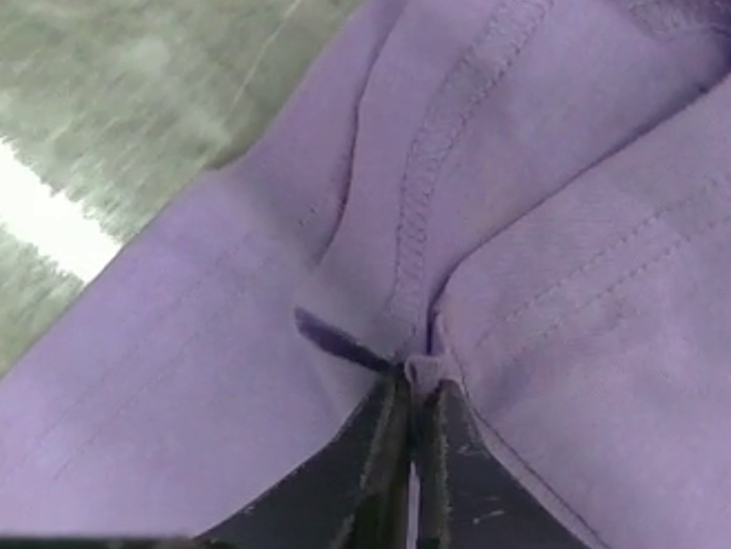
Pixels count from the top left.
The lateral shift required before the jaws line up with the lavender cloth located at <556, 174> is 2.4 centimetres right.
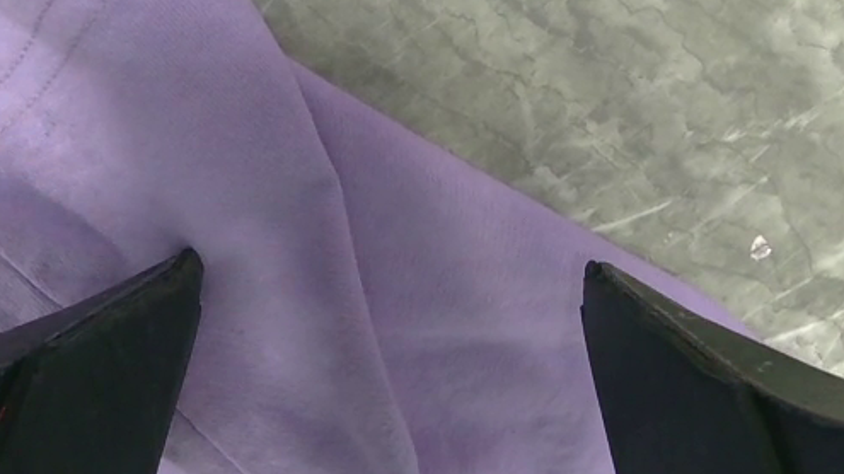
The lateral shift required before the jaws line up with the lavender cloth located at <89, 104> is 6.1 centimetres left.
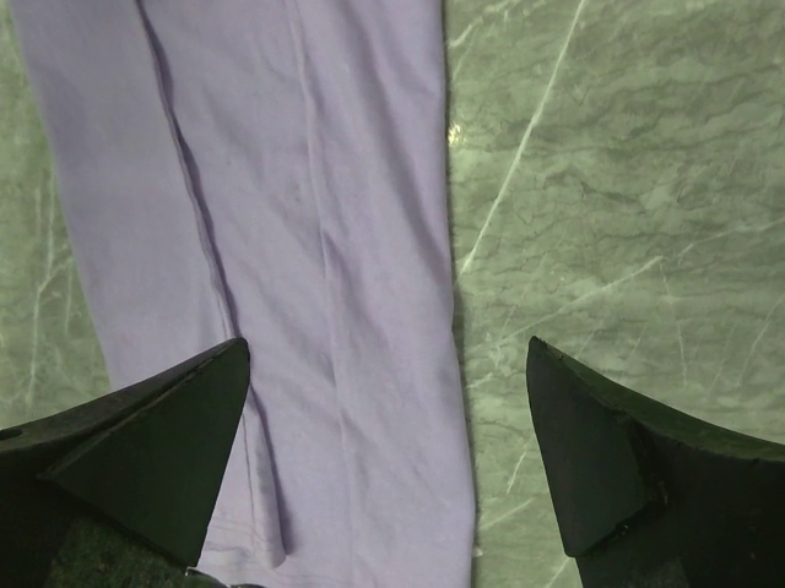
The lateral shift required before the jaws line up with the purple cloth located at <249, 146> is 8.5 centimetres left.
